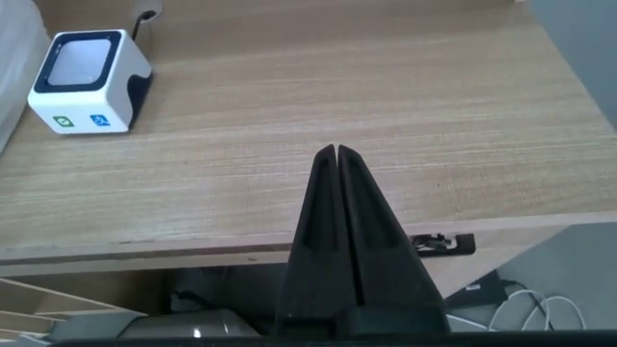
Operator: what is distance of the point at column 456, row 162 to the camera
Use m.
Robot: 0.350 m
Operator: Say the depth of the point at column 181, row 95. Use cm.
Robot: 41.1 cm
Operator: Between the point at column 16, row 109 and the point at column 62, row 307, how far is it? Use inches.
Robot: 27.5 in
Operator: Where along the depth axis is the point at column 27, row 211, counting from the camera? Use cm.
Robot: 33.2 cm
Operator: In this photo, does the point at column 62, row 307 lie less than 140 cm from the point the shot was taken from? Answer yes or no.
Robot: yes
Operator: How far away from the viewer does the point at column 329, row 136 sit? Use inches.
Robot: 14.5 in
